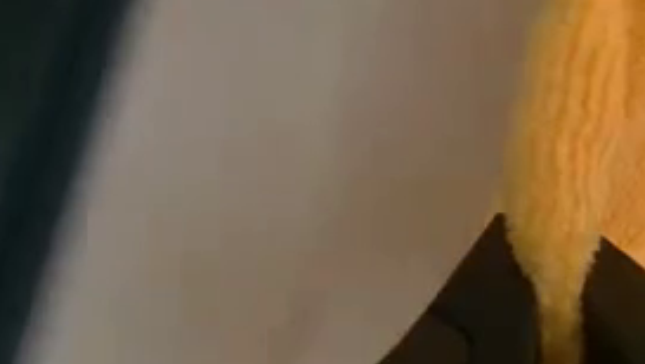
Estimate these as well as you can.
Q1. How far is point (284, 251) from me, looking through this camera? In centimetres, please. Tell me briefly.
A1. 19.0 centimeters from the camera.

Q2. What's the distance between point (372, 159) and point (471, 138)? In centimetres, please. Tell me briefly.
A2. About 2.6 centimeters.

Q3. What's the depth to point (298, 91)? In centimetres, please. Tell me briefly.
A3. Roughly 19.3 centimeters from the viewpoint.

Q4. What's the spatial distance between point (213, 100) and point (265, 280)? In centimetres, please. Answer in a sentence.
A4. I'd say 4.4 centimeters.

